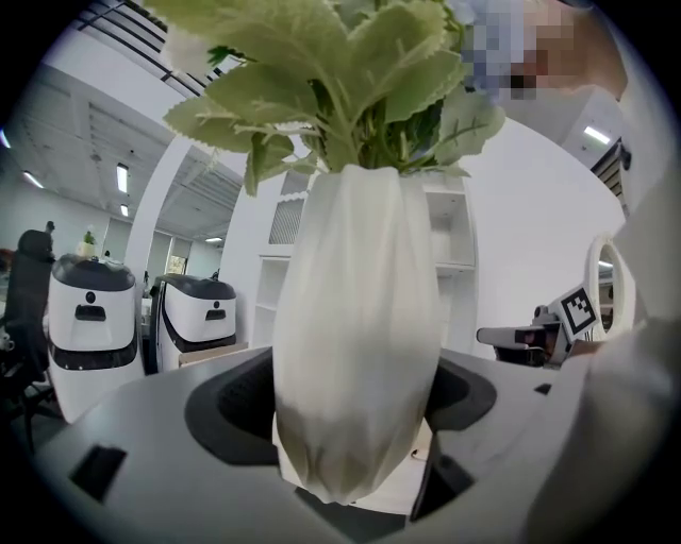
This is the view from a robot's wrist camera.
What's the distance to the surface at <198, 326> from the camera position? around 78.7 cm
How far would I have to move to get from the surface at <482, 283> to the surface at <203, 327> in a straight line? around 147.4 cm
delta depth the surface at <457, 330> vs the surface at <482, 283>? around 13.5 cm
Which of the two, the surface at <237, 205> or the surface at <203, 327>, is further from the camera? the surface at <237, 205>
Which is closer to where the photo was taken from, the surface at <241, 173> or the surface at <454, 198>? the surface at <454, 198>
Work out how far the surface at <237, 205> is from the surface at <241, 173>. around 43.9 cm
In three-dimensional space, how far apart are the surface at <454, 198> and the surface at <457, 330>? around 57.4 cm
